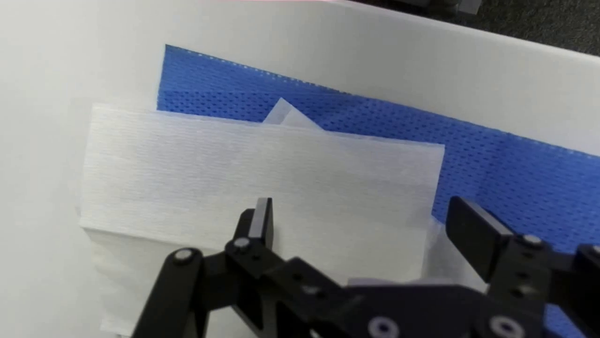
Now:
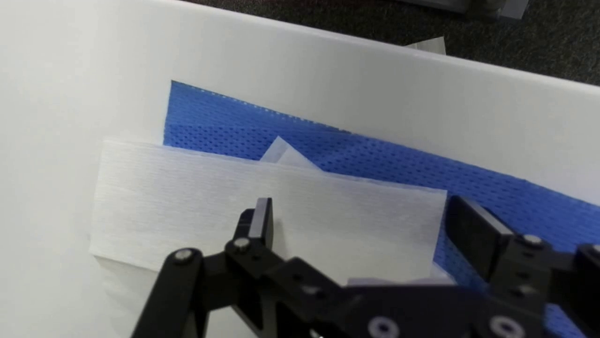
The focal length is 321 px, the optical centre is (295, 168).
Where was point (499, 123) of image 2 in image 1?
[488, 81]
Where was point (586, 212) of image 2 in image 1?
[561, 159]
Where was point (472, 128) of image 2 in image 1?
[464, 87]
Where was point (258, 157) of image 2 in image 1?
[261, 120]
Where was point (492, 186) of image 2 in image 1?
[482, 139]
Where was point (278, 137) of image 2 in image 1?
[281, 99]
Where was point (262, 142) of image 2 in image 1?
[263, 106]
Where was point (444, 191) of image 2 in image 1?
[442, 145]
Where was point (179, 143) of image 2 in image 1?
[175, 109]
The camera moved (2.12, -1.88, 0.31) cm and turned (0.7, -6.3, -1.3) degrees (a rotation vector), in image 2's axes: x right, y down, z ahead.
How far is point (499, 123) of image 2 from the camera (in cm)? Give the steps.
In image 1: (488, 81)
Lens distortion: small
With the camera's turn undone = (488, 81) rotated by (-0.7, 6.3, 1.3) degrees = (541, 84)
Parallax in x = 541 - 499 = 42 px
Pixels from centre = 541 - 295 = 246 px
Depth = (focal length * move right - pixels from centre * move ahead) / parallax = (321 * 2.12 - 246 * 0.31) / 42 = (680.52 - 76.26) / 42 = 604.26 / 42 = 14.4 cm
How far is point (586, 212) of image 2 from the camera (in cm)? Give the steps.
In image 1: (561, 159)
Lens distortion: small
With the camera's turn undone = (561, 159) rotated by (-0.7, 6.3, 1.3) degrees = (627, 169)
Parallax in y = 169 - 212 = -43 px
Pixels from centre = 169 - 168 = 1 px
Depth = (focal length * move down - pixels from centre * move ahead) / parallax = (321 * (-1.88) - 1 * 0.31) / (-43) = (-603.48 - 0.31) / (-43) = -603.79 / (-43) = 14.0 cm
